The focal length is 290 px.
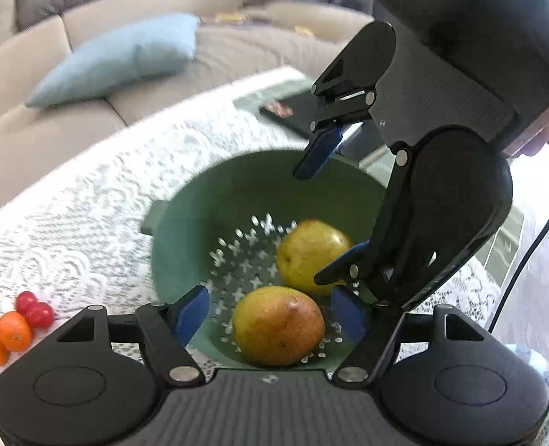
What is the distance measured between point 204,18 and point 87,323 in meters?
1.326

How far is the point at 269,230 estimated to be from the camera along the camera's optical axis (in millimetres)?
298

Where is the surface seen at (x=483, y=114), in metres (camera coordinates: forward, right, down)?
(0.071, 0.069, -0.036)

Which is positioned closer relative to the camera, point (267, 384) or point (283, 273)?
point (267, 384)

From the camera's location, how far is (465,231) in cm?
8.4

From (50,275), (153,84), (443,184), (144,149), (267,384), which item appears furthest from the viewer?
(153,84)

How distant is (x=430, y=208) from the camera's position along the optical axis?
0.324ft

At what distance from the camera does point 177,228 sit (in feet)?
0.715

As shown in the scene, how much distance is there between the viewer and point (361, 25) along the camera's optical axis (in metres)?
0.863

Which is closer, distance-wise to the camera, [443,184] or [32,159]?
[443,184]

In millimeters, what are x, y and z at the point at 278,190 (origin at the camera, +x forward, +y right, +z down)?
(282, 4, -32)

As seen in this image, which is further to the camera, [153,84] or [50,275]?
[153,84]

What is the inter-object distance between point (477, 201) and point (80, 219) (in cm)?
39.5

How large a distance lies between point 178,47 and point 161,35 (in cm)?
6.6

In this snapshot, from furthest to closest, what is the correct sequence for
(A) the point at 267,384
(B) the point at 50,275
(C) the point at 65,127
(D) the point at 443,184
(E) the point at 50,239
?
(C) the point at 65,127 → (E) the point at 50,239 → (B) the point at 50,275 → (D) the point at 443,184 → (A) the point at 267,384

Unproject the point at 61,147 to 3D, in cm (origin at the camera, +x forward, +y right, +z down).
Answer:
(43.1, -41.4, -14.6)

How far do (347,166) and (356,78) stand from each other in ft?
0.372

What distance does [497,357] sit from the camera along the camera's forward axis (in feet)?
0.177

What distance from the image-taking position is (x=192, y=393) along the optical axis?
5.3 centimetres

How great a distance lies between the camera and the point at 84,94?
20.60 inches

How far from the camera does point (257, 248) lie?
0.940 feet

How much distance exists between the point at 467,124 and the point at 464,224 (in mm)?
35

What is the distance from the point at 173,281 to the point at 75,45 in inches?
44.49
